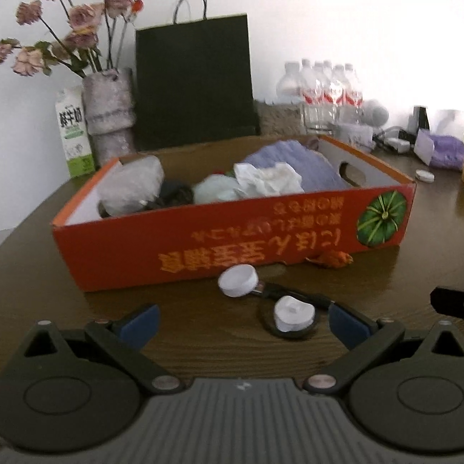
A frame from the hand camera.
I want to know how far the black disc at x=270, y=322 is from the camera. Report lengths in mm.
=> Approx. 185 mm.
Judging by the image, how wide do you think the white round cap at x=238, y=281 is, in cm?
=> Approx. 3.1 cm.
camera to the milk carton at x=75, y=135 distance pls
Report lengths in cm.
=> Approx. 52.7 cm.
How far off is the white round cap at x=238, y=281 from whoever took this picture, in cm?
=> Approx. 20.4 cm.
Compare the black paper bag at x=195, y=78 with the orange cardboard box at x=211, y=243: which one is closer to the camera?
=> The orange cardboard box.
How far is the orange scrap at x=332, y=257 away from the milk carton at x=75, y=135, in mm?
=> Approx. 642 mm.
